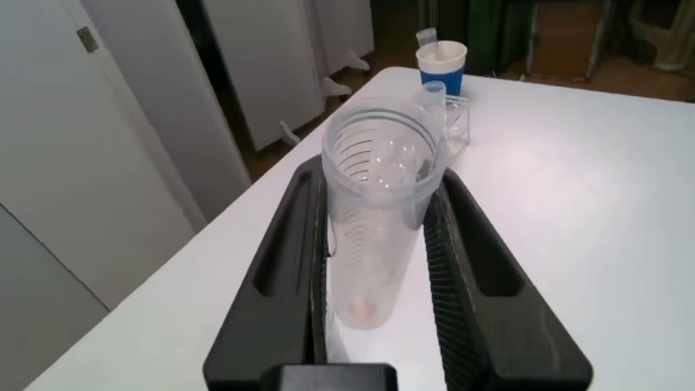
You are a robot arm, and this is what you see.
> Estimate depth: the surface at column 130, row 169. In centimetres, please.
90.1 cm
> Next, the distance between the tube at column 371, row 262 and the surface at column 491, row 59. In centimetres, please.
191.9 cm
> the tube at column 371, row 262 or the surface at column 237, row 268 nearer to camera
The tube at column 371, row 262
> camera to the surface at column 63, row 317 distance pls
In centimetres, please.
110.3 cm
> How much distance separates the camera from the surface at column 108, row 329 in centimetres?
43.9 cm
